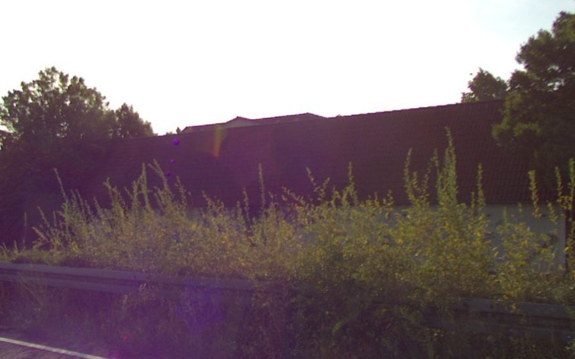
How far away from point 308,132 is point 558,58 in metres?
12.1

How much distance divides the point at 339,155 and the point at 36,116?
59.2ft

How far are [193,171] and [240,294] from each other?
2690cm

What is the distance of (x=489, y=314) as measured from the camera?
598 cm

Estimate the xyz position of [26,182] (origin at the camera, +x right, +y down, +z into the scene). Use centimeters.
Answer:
(-1451, 12, 3495)

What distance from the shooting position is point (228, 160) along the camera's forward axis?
109 feet

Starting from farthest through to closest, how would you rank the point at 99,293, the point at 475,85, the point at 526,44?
the point at 475,85 → the point at 526,44 → the point at 99,293

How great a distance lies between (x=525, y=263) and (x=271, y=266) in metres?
2.31

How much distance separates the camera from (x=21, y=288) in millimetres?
9470

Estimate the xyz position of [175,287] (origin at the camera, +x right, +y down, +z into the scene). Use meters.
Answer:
(-1.29, 1.22, 7.53)

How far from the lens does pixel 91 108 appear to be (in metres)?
37.7

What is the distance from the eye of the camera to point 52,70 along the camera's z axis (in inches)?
1505

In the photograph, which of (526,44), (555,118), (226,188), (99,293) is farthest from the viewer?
(226,188)

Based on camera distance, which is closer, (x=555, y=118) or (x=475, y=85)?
(x=555, y=118)

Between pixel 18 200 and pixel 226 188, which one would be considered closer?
pixel 226 188

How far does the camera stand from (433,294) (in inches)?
239

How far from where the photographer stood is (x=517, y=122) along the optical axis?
24994 mm

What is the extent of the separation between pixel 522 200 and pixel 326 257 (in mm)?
19658

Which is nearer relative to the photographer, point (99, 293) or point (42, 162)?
point (99, 293)

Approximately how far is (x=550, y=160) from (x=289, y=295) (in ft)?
54.4

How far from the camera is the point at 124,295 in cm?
889

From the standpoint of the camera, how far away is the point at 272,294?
684 centimetres

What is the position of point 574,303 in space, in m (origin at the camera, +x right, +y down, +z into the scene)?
(2.21, 0.96, 5.79)
